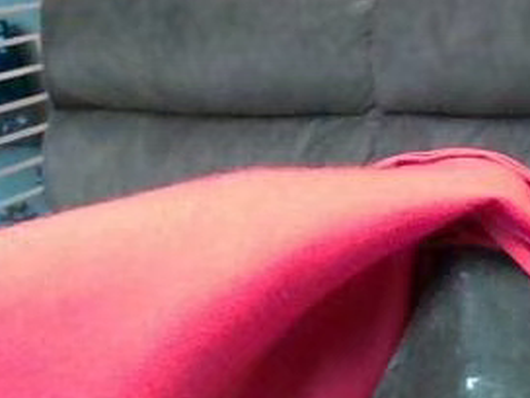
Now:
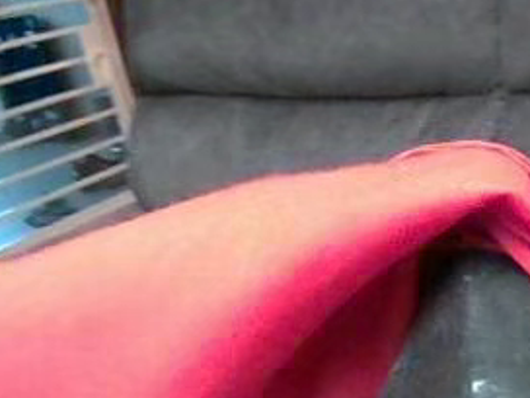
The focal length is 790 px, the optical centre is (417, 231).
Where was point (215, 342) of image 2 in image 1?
moved
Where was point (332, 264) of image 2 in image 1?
moved
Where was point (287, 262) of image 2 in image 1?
moved
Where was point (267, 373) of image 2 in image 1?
on the gripper
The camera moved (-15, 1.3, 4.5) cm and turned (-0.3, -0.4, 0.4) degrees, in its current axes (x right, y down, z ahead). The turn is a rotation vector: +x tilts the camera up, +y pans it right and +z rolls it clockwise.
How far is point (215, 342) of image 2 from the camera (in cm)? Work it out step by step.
Same point in image 1: it moved, so can't triangulate
Depth by eye ≈ 6.8 cm
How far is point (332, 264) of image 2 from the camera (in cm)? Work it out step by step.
Same point in image 1: it moved, so can't triangulate
Depth by eye ≈ 6.8 cm
